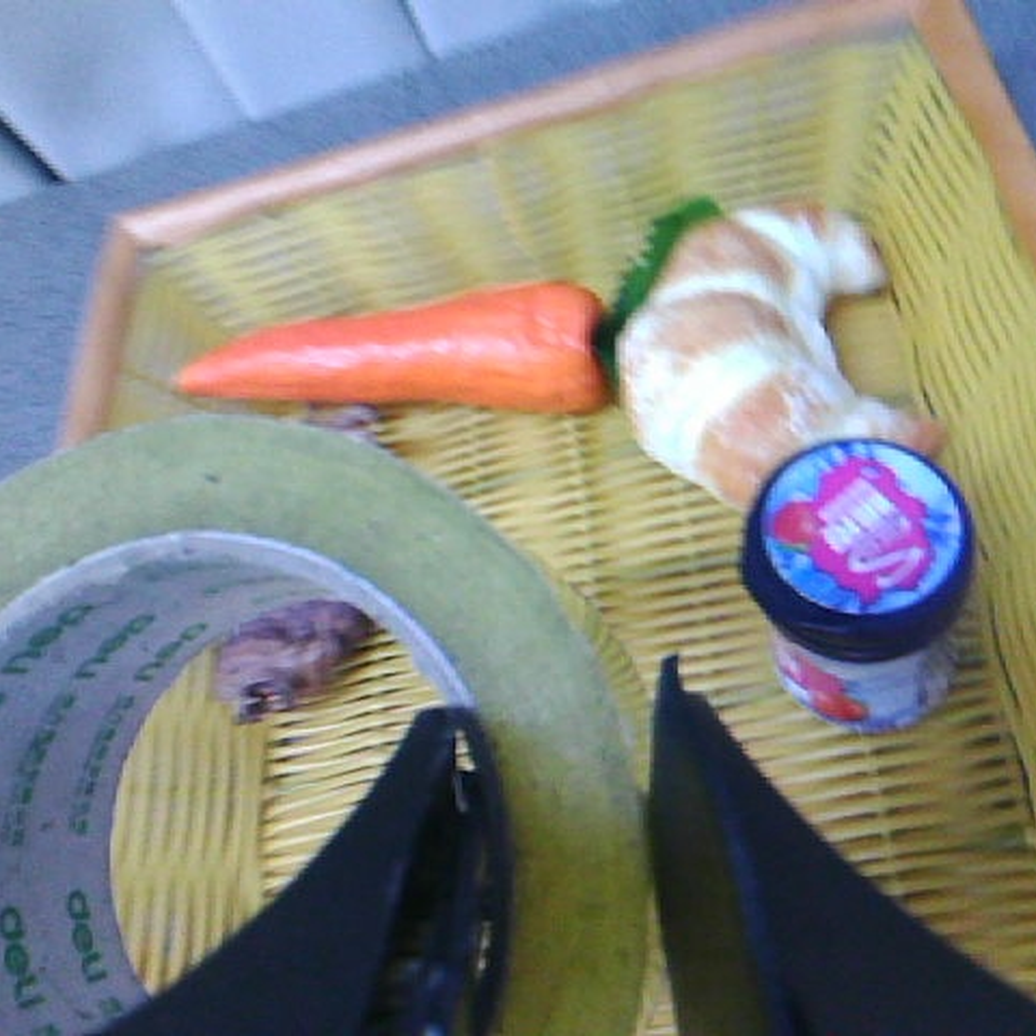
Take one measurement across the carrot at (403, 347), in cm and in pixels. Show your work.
Real size ≈ 12.2 cm
Edges: (221, 347), (596, 347)
Apparent size = 596 - 221 = 375 px
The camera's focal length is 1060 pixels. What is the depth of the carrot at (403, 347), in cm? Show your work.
Distance from the camera = focal length × real size / apparent size = 1060 × 12.2 / 375 = 34.5 cm
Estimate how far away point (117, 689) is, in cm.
13.3
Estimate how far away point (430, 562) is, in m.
0.103
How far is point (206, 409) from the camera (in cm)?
35.5
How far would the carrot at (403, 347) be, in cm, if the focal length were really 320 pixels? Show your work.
Distance from the camera = focal length × real size / apparent size = 320 × 12.2 / 375 = 10.4 cm
